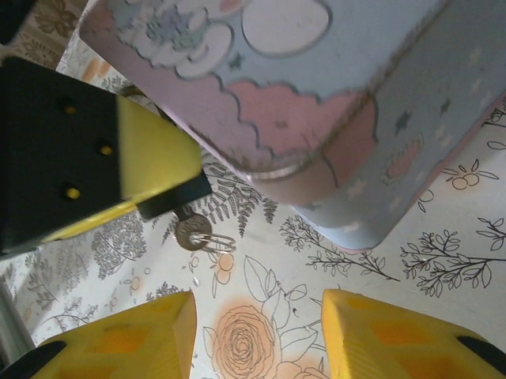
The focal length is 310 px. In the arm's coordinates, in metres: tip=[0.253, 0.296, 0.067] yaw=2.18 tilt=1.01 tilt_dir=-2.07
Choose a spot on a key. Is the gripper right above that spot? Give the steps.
Key: pixel (191, 230)
Spot straight below the gripper: (330, 312)
Error right in the image ≈ -0.085 m
Error up in the image ≈ 0.051 m
Image right, in the arm's axes = (cos(yaw), sin(yaw)) = (cos(2.18), sin(2.18)) = (-0.572, 0.820)
Image up, in the arm's axes = (-sin(yaw), cos(yaw)) = (-0.820, -0.572)
Move = error right * image right + error up * image up = -0.085 * (-0.572, 0.820) + 0.051 * (-0.820, -0.572) = (0.007, -0.099) m
Goal = tip + move = (0.253, 0.296) + (0.007, -0.099) = (0.260, 0.197) m
Length of the move = sqrt(0.007^2 + (-0.099)^2) = 0.099 m
Lined up (within 0.02 m)? 0.099 >= 0.02, so no
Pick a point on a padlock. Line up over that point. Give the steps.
Padlock: pixel (179, 195)
Spot straight below the gripper: (330, 312)
Error right in the image ≈ -0.035 m
Error up in the image ≈ 0.044 m
Image right, in the arm's axes = (cos(yaw), sin(yaw)) = (cos(2.18), sin(2.18)) = (-0.572, 0.820)
Image up, in the arm's axes = (-sin(yaw), cos(yaw)) = (-0.820, -0.572)
Move = error right * image right + error up * image up = -0.035 * (-0.572, 0.820) + 0.044 * (-0.820, -0.572) = (-0.016, -0.054) m
Goal = tip + move = (0.253, 0.296) + (-0.016, -0.054) = (0.237, 0.242) m
Length of the move = sqrt((-0.016)^2 + (-0.054)^2) = 0.056 m
Lined up before the move (within 0.02 m)? 0.056 >= 0.02, so no
